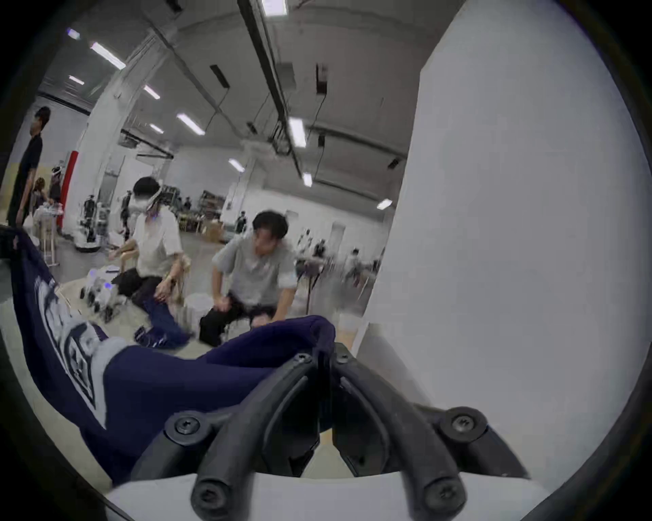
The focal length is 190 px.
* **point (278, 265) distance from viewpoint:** 4.1 feet
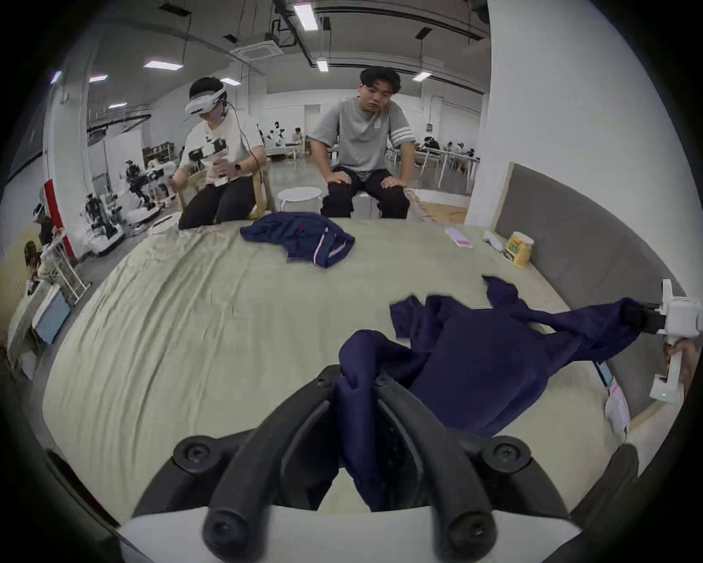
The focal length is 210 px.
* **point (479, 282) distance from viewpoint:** 1.9 feet
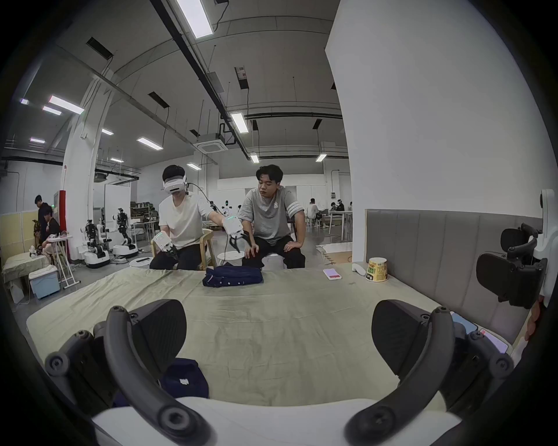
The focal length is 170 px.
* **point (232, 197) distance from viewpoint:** 27.3 feet
